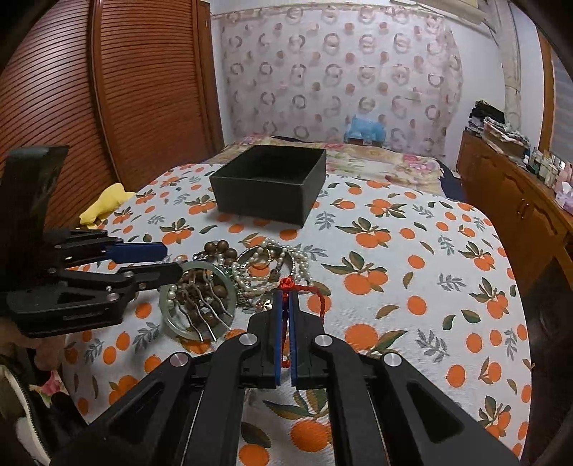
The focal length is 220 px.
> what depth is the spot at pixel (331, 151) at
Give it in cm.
Approximately 127.2 centimetres
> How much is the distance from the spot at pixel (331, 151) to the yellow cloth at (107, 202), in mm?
Approximately 1215 millimetres
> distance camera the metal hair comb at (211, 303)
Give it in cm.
Approximately 17.5 centimetres
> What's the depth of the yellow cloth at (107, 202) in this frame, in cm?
Approximately 52.9 centimetres
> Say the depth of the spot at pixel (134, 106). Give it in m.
Approximately 0.681 metres
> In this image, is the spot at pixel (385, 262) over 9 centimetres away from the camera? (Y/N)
Y
